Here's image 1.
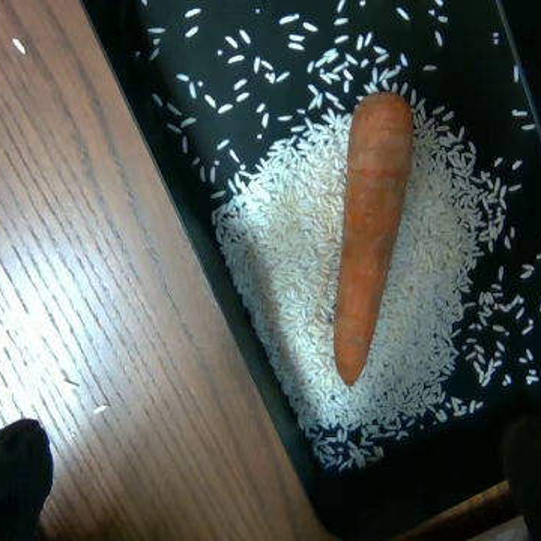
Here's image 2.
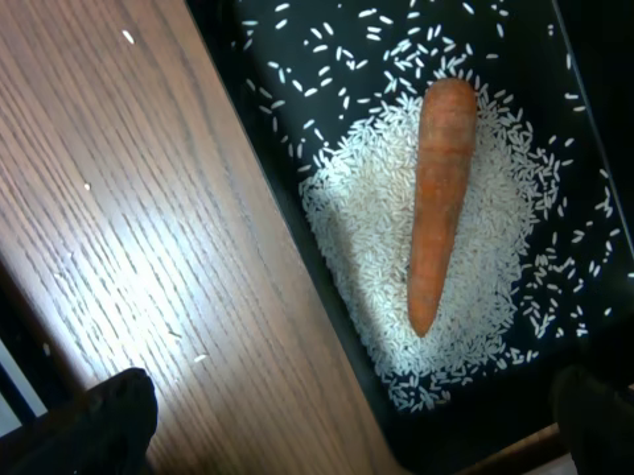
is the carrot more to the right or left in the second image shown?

right

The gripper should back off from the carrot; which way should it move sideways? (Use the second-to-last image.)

left

